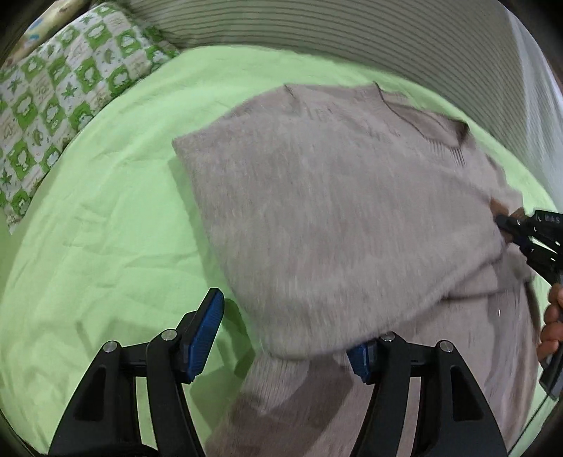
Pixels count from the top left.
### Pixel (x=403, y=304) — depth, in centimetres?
10.5 cm

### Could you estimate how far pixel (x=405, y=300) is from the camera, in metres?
0.106 m

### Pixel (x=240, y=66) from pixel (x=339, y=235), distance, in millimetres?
253 mm

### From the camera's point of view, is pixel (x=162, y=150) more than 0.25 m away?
Nope

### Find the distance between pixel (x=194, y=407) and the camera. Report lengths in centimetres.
8.7 cm

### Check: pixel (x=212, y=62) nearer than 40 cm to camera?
Yep

